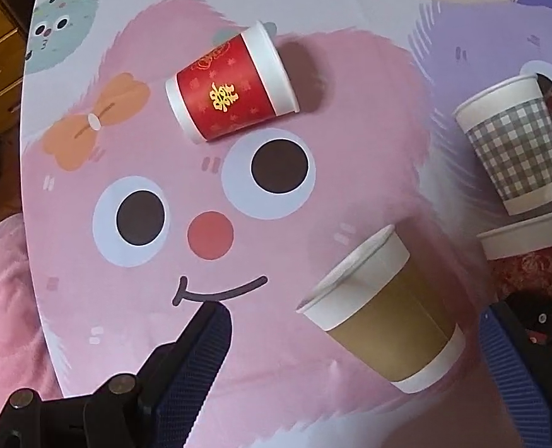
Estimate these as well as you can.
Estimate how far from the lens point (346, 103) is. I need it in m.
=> 0.298 meters.
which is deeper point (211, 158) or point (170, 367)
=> Point (211, 158).
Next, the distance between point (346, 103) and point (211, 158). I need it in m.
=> 0.116 meters.
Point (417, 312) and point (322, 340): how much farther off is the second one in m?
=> 0.059 meters.
